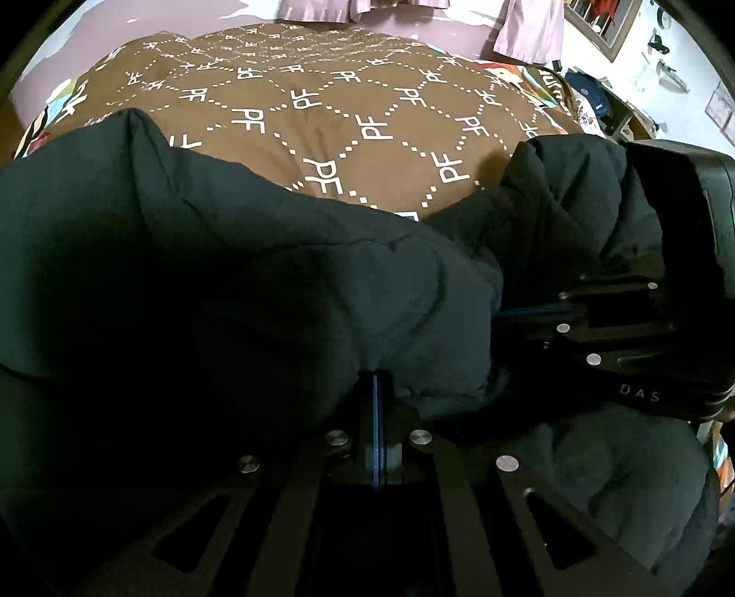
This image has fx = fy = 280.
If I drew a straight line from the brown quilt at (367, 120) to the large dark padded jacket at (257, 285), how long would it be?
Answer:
184mm
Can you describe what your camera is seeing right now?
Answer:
A dark padded garment fills most of the view around my black gripper, with a brown fabric covered in white letters and dotted lines behind it and part of a room beyond.
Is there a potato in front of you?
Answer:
No, I don't see a potato.
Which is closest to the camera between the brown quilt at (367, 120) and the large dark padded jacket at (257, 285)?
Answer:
The large dark padded jacket
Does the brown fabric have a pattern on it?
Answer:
Yes, it does.
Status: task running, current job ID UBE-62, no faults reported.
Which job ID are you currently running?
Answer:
The current job ID is UBE-62.
